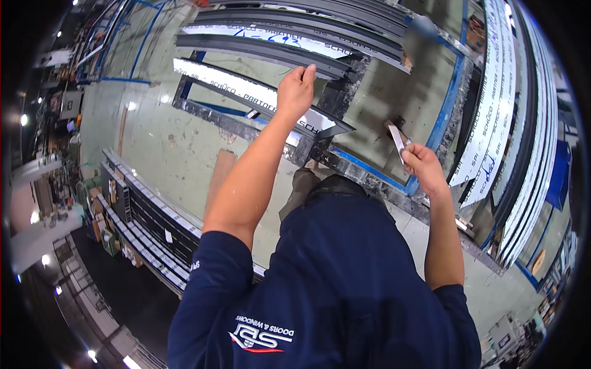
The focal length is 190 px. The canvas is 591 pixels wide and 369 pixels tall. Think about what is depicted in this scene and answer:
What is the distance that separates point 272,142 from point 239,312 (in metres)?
0.28

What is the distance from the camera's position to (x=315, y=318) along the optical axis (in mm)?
161

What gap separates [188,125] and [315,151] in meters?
1.60

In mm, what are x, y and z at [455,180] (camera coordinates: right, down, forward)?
(468, -22, 400)

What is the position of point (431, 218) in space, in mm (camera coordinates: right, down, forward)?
(317, 69, 349)

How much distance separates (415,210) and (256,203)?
48.1 centimetres

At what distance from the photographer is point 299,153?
1.815ft

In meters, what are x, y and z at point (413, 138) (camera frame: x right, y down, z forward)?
(0.849, -0.357, 1.126)

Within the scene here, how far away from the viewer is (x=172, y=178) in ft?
5.74

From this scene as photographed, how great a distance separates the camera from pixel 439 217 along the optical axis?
1.060 feet

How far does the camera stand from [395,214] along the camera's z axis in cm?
131.9

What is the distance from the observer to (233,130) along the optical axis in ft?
1.93

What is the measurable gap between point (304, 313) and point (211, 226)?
0.20 metres

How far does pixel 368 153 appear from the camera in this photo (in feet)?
4.18

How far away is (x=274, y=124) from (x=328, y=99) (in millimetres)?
250

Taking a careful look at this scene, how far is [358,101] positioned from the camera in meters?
1.19

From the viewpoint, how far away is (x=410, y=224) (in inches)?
51.61

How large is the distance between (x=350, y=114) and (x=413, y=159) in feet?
3.23
